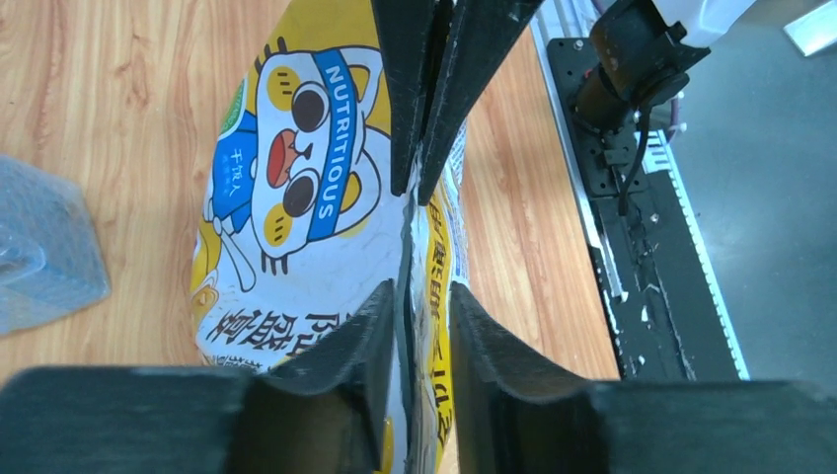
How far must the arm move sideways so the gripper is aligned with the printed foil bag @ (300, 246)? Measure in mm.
60 millimeters to the left
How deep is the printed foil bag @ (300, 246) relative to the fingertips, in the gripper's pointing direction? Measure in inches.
approx. 1.9 inches
